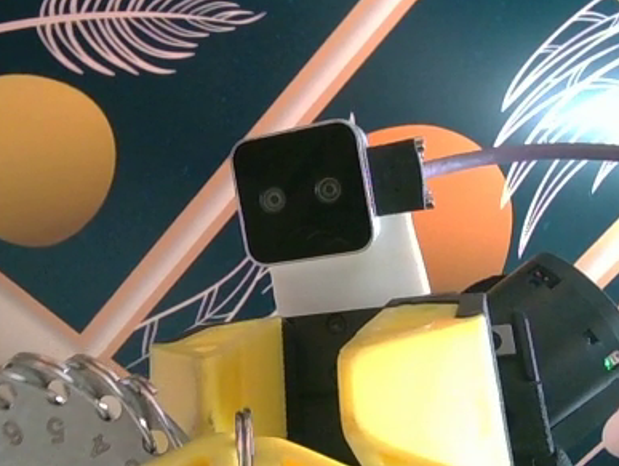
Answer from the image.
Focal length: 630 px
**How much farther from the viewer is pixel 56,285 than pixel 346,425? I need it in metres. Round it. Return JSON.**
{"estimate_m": 0.54}

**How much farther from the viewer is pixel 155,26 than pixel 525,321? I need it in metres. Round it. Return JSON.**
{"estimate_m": 0.41}

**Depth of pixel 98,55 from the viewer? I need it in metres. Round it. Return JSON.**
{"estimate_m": 0.61}

